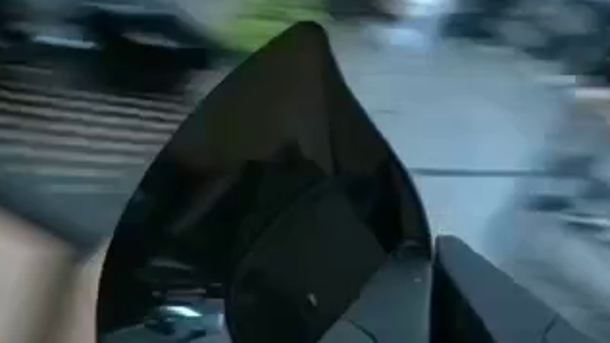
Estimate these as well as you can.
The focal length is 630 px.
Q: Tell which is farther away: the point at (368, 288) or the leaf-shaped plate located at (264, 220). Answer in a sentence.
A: The leaf-shaped plate located at (264, 220) is farther.
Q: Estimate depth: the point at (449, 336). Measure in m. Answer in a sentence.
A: I'd estimate 0.086 meters.
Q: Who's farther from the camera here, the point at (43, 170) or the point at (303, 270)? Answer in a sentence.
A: The farther one is the point at (43, 170).
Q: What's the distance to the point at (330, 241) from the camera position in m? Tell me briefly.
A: Close to 0.128 meters.
